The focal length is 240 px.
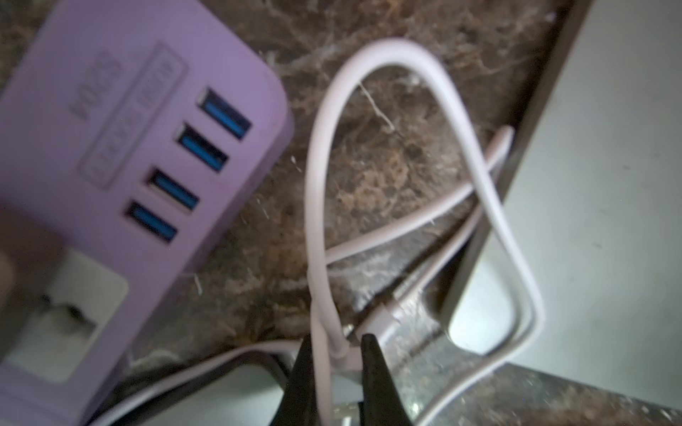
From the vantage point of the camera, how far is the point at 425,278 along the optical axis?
106 mm

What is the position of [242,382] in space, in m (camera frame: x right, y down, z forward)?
(-0.036, 0.060, 0.090)

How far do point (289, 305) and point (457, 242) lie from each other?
7.7 centimetres

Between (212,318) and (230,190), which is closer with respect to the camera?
(230,190)

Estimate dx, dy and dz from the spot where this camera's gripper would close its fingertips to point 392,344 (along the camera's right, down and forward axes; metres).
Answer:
(0.025, 0.007, 0.016)

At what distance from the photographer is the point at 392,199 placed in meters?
0.10

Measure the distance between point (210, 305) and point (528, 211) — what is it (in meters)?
0.13

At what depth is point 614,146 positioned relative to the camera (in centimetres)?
9.4

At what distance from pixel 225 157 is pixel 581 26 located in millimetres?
127

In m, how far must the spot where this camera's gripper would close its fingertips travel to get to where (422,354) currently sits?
0.05

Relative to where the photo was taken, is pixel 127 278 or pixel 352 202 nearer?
pixel 127 278

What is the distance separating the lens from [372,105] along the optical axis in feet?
0.30

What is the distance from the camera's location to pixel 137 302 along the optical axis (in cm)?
6.2

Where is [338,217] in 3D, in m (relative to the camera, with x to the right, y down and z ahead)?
(0.000, 0.002, 0.097)

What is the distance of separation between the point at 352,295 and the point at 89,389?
0.08m

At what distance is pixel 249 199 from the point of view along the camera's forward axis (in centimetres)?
9.1

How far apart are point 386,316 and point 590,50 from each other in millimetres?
120

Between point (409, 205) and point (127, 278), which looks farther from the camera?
point (409, 205)

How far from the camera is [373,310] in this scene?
107 millimetres

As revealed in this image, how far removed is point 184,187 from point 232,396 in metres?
0.08

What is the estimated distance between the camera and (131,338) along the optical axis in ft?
0.21

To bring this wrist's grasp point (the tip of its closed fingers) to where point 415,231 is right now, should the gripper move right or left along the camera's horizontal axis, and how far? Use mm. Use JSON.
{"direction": "right", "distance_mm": 33}

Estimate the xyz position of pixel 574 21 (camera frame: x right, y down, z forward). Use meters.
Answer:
(0.087, -0.066, 0.087)

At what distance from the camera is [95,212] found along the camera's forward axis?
5.7cm

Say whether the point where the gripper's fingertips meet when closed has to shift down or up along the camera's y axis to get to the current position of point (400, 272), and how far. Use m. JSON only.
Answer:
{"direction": "up", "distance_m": 0.026}
